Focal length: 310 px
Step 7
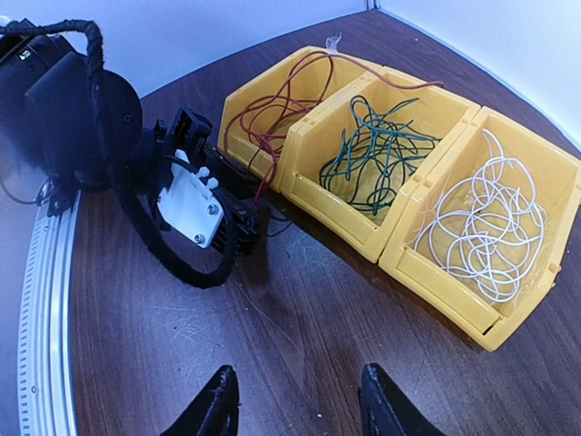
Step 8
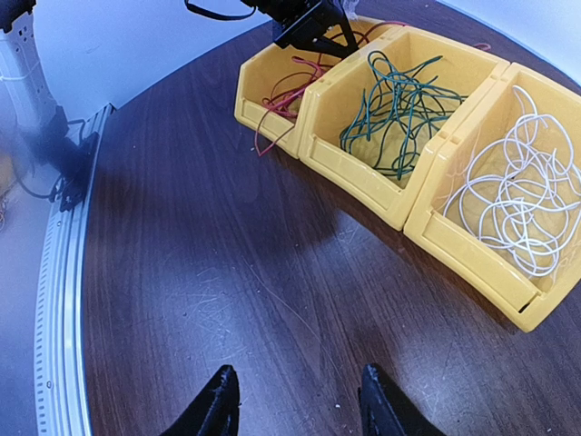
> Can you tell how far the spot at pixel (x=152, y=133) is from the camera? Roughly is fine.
46 cm
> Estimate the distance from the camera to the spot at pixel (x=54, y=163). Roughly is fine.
44 cm
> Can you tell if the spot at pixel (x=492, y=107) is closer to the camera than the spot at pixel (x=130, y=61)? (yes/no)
yes
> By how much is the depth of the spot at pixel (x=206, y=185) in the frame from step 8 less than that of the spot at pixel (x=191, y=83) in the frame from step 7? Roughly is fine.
21 cm
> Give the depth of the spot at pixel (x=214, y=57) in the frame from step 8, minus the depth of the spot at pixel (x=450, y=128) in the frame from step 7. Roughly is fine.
25 cm
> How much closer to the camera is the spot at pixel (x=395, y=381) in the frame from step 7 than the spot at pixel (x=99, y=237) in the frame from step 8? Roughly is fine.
16 cm
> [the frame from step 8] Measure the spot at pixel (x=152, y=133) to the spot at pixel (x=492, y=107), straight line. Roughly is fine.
48 cm
